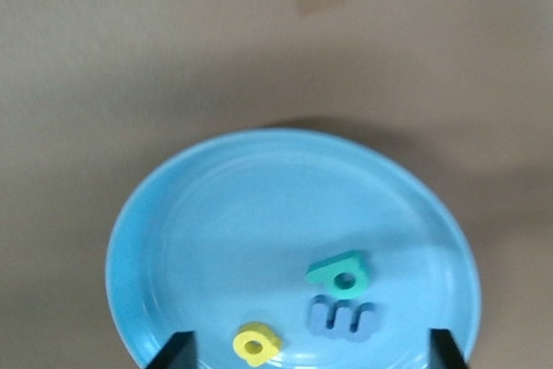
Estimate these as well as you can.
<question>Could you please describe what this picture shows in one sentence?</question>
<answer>A blue plate on a brownish surface holds three small letter-shaped pieces in yellow, green and blue, with dark gripper tips visible at the bottom edge.</answer>
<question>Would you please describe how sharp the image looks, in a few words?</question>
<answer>Slightly blurry and soft</answer>
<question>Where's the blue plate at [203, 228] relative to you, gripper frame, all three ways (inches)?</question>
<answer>In the end effector's own frame, reaching the blue plate at [203, 228] takes a move of 2.5in left, 1.1in up and 3.0in forward.</answer>
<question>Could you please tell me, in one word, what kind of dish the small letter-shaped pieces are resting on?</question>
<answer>Plate</answer>
